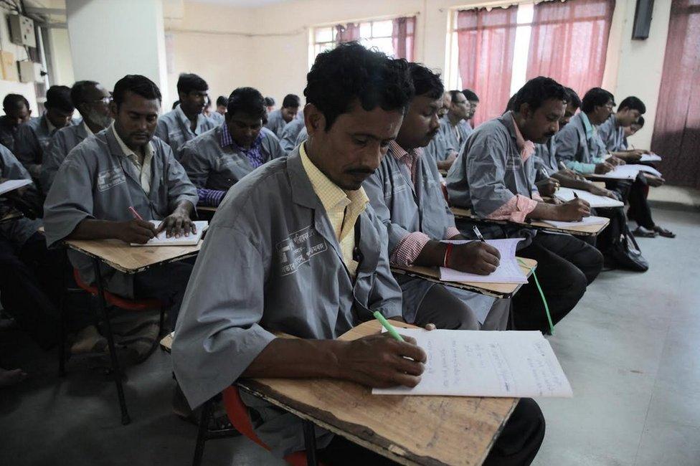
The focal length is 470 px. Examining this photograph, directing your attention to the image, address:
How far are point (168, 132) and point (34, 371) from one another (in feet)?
8.14

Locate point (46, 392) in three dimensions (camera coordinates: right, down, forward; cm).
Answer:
(-137, 72, 213)

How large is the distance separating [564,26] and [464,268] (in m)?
6.32

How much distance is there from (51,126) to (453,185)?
3.44 metres

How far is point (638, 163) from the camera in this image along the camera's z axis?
5398 millimetres

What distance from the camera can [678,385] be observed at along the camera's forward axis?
2248 millimetres

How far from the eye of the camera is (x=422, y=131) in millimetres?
1943

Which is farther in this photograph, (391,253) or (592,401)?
(592,401)

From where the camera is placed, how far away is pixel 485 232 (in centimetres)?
262

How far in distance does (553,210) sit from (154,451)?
2058 mm

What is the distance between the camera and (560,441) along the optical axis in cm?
184

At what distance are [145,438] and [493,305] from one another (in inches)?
60.4

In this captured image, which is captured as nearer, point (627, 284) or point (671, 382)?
point (671, 382)

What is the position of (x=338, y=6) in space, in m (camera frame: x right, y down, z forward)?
(-0.22, -4.18, 8.70)

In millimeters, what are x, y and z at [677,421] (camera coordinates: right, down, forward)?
(1373, 792, 1978)

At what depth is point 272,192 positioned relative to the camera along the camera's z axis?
1027 millimetres

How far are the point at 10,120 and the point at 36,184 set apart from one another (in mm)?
1320

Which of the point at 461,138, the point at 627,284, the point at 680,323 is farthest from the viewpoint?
the point at 461,138

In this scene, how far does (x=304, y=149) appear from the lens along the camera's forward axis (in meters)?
1.12

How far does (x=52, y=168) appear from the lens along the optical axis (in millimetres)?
2883

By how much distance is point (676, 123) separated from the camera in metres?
6.10

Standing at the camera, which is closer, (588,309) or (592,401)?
(592,401)

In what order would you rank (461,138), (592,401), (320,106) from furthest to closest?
(461,138) > (592,401) > (320,106)
